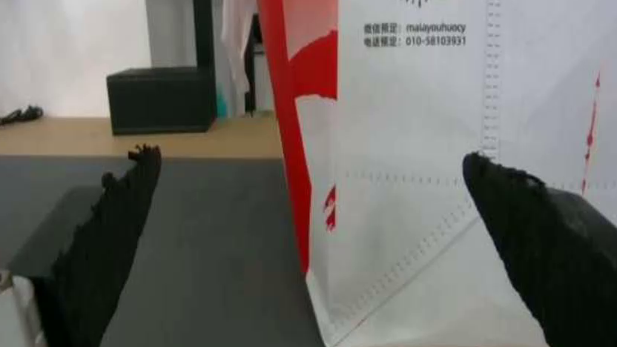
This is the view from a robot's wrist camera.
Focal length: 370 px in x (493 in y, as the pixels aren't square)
Determine the length of the small black box @ (152, 101). Round it. It's 21 centimeters long.
What's the range from the camera to the small black box @ (152, 101)? Round it. Around 74 centimeters.
